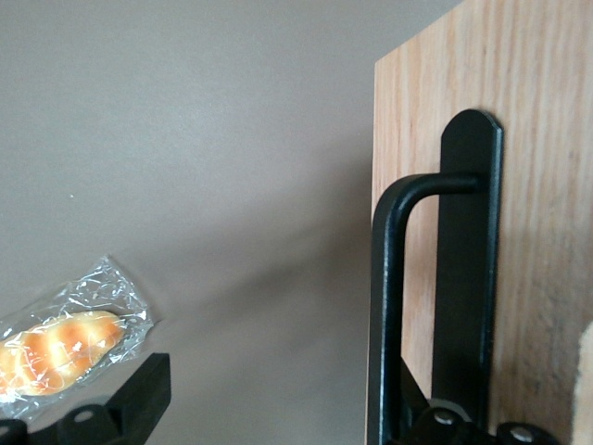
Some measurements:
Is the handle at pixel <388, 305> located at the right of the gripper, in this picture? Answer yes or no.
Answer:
Yes.
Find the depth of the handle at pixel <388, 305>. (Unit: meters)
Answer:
0.115
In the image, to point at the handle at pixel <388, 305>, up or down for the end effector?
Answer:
up
